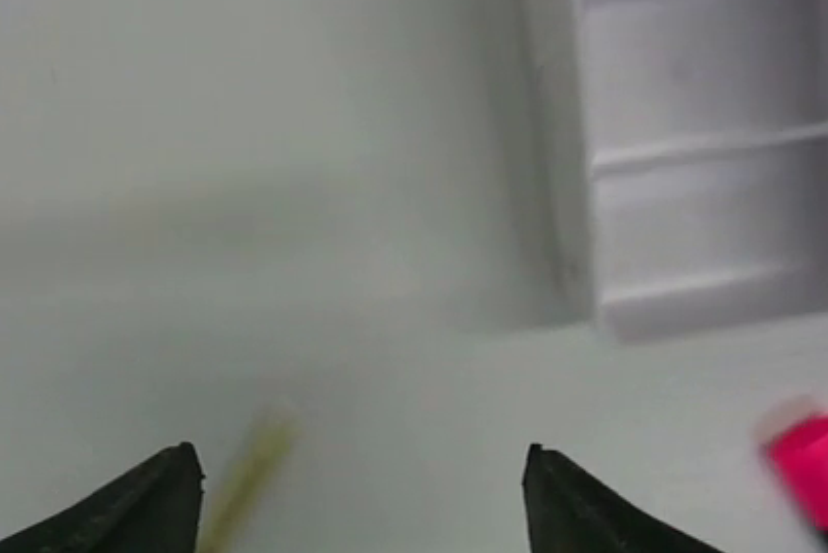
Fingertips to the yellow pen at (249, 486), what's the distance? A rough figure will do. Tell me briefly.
16 centimeters from the fingertips.
